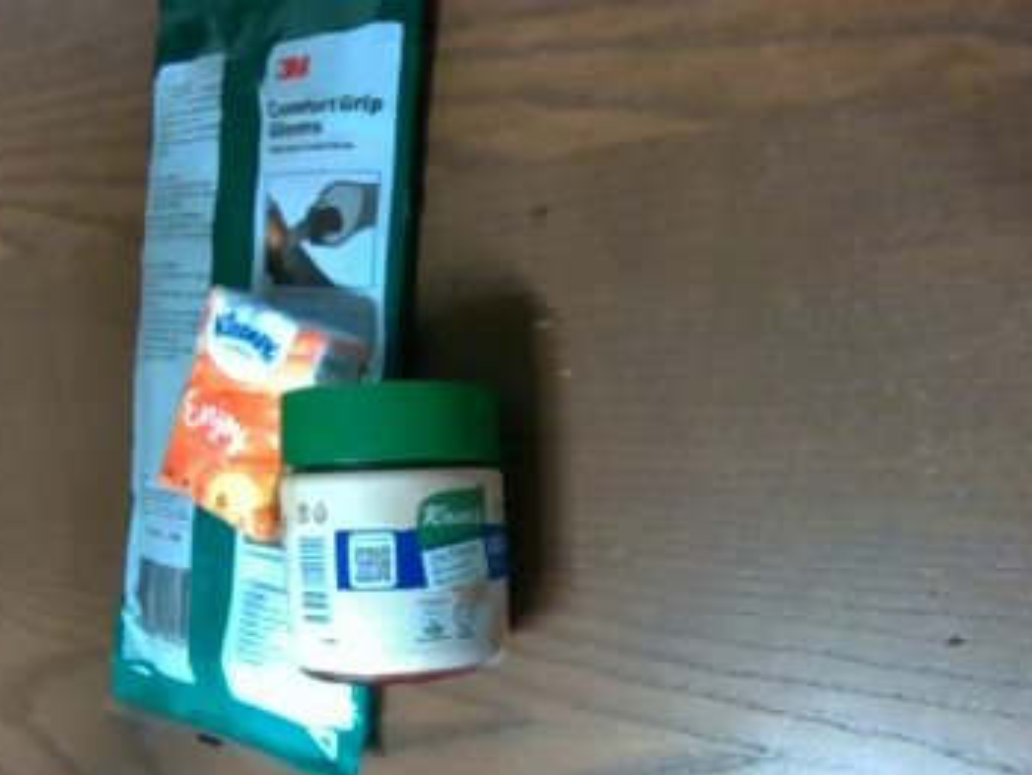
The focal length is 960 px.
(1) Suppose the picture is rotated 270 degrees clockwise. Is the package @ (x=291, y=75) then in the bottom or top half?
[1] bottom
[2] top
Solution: [1] bottom
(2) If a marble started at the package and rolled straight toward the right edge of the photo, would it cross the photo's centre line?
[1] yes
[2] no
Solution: [1] yes
